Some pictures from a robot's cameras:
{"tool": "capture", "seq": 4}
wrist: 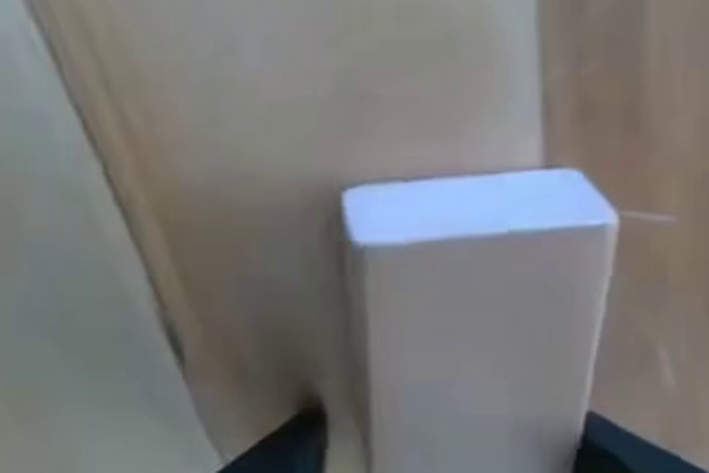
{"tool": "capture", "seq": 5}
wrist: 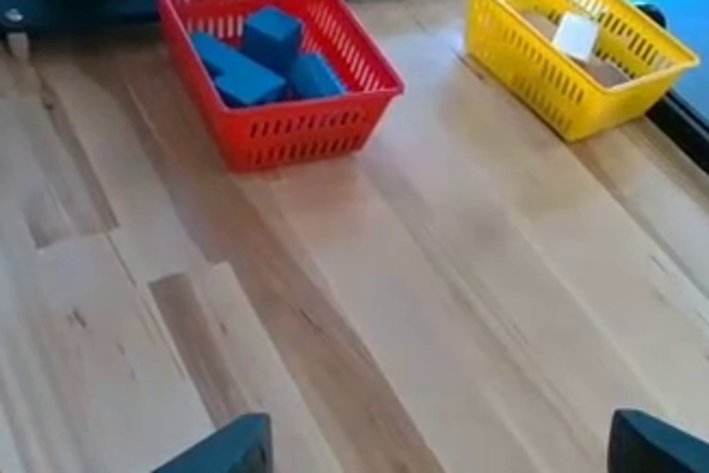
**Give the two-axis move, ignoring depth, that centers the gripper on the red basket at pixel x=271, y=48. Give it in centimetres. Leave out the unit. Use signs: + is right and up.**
-8.3, +6.1

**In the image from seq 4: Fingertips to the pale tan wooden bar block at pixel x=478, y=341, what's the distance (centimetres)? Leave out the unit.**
3.1

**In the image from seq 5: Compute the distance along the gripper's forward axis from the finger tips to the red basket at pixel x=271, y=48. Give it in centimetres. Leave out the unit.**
39.8

